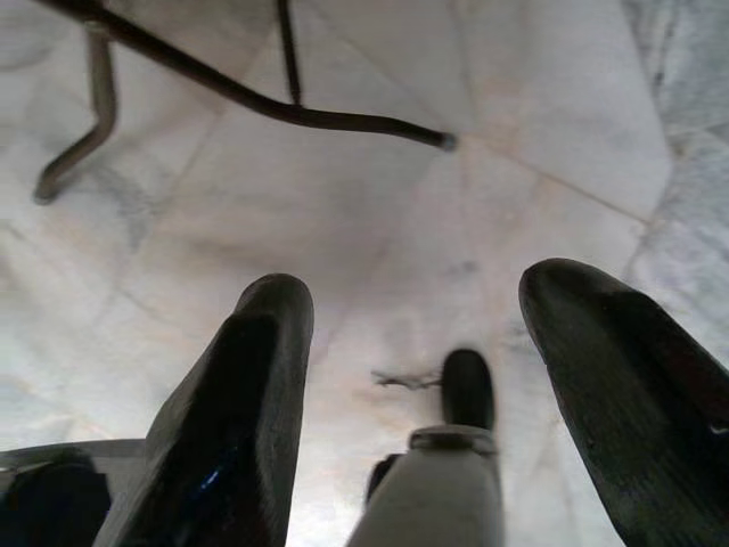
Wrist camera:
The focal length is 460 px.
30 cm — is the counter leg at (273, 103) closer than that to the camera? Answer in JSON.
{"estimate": false}
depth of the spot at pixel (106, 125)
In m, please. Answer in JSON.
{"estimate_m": 0.548}
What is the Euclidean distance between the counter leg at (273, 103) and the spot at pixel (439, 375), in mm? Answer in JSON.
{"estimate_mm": 407}
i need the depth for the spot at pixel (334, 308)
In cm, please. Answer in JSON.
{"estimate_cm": 65.2}
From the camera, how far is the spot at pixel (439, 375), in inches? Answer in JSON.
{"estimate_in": 24.9}
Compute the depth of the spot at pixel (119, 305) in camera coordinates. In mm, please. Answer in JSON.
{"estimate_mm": 677}
